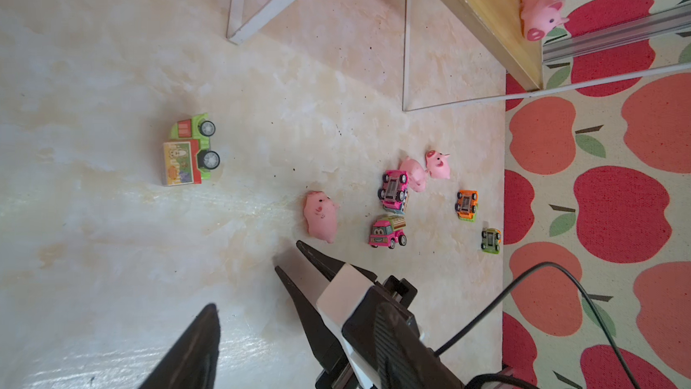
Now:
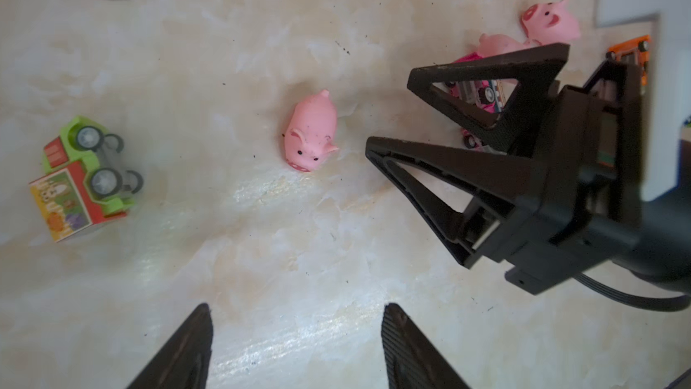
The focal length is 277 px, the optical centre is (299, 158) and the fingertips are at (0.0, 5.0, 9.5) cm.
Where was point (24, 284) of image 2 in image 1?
[111, 206]
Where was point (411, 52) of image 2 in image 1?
[370, 149]
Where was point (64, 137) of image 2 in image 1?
[195, 122]
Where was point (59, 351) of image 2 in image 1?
[116, 262]
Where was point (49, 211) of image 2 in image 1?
[171, 164]
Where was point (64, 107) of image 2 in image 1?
[177, 95]
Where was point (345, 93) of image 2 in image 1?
[332, 158]
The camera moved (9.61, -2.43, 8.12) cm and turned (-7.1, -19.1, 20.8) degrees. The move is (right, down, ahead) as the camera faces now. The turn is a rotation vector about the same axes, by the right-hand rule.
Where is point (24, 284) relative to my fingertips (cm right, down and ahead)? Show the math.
In image 1: (111, 206)
Lens distortion: small
Without the rotation = (111, 206) rotated by (7.1, 19.1, -20.8) degrees = (243, 206)
Disparity in x = 243 - 24 = 219 px
Pixels from centre = 243 - 299 = -56 px
Depth = (focal length × move right - pixels from centre × move ahead) / disparity = (277 × 9.61 - (-56) × 8.12) / 219 = (2661.97 - (-454.72)) / 219 = 3116.69 / 219 = 14.2 cm
Right of the camera ≈ -14.1 cm
Down from the camera ≈ 6.1 cm
Offset = (right, down, depth) - fingertips = (-14.1, 6.1, 14.2) - (0.0, 5.0, 9.5) = (-14.1, 1.1, 4.7) cm
Would closing now pinch that exact spot? no
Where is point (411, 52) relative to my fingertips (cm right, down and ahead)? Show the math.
In image 1: (370, 149)
Lens distortion: small
Without the rotation = (370, 149) rotated by (7.1, 19.1, -20.8) degrees = (466, 63)
Disparity in x = 466 - 411 = 55 px
Pixels from centre = 466 - 299 = 167 px
Depth = (focal length × move right - pixels from centre × move ahead) / disparity = (277 × 9.61 - 167 × 8.12) / 55 = (2661.97 - 1356.04) / 55 = 1305.93 / 55 = 23.7 cm
Right of the camera ≈ 9.5 cm
Down from the camera ≈ -8.4 cm
Offset = (right, down, depth) - fingertips = (9.5, -8.4, 23.7) - (0.0, 5.0, 9.5) = (9.5, -13.4, 14.2) cm
Would closing now pinch that exact spot? no
